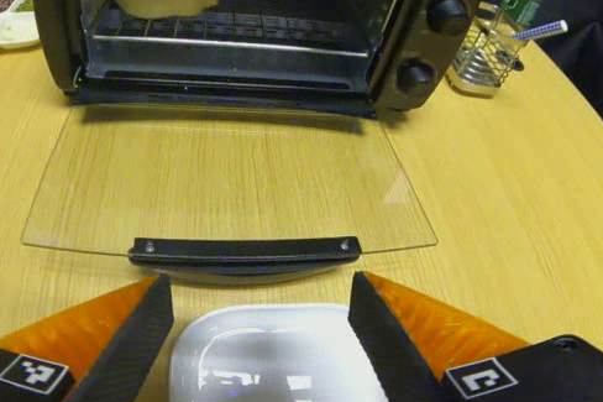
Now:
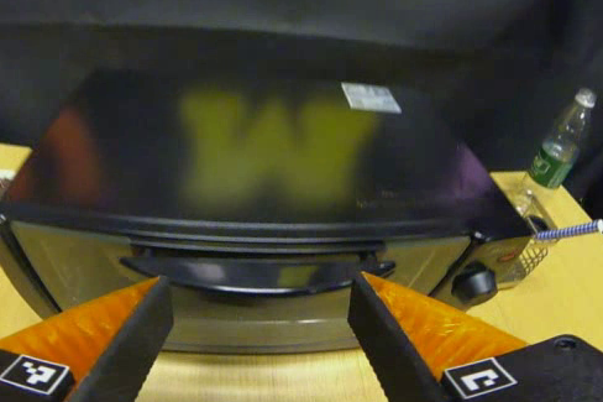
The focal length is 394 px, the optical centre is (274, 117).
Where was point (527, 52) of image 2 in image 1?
out of view
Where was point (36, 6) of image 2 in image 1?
out of view
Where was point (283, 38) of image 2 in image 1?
out of view
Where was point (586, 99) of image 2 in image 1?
out of view
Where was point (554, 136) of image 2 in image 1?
out of view
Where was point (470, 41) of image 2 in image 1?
out of view
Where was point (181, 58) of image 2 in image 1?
out of view
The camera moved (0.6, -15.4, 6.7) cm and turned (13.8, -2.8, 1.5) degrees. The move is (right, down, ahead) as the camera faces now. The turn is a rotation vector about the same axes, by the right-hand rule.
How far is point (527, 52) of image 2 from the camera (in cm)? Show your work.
Same point in image 1: out of view, so can't triangulate
Depth by eye ≈ 57.4 cm
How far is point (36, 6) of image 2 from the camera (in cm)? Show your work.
Same point in image 1: out of view, so can't triangulate
Depth by eye ≈ 46.8 cm
